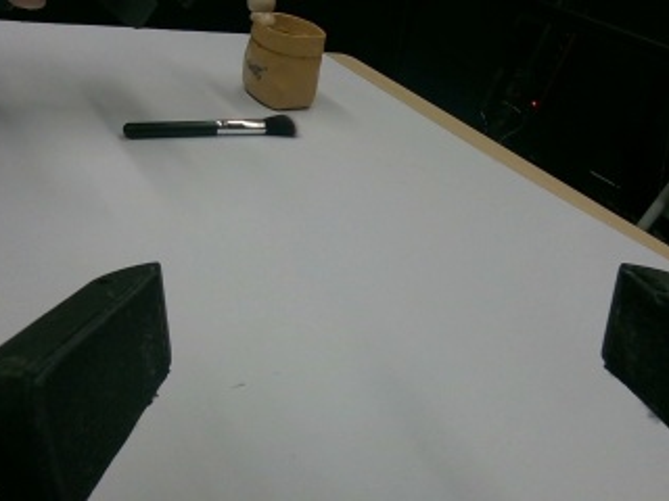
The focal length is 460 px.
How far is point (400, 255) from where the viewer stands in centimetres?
32.1

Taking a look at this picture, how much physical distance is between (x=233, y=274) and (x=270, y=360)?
2.59 inches

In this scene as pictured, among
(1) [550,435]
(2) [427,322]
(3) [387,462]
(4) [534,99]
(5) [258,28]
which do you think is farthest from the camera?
(4) [534,99]

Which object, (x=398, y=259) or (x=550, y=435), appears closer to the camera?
(x=550, y=435)

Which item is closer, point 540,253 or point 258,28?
point 540,253

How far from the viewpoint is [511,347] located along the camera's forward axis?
27.0 cm

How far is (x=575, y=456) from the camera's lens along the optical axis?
8.64 inches

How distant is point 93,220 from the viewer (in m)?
0.29

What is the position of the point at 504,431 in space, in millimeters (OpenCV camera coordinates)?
(85, 90, 223)

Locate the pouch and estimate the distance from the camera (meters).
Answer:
(283,63), 0.444 meters

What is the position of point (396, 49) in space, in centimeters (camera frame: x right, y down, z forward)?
(19.4, -63.0, 140.9)

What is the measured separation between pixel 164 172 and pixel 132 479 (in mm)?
231

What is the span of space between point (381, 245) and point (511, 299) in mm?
96

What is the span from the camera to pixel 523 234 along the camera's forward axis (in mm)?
380

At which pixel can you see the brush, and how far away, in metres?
[205,128], 0.397 metres

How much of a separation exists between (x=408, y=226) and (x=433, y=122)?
0.889 ft

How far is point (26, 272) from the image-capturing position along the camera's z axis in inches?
9.55

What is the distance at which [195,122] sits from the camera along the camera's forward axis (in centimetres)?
39.6

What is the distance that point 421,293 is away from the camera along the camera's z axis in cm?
29.3
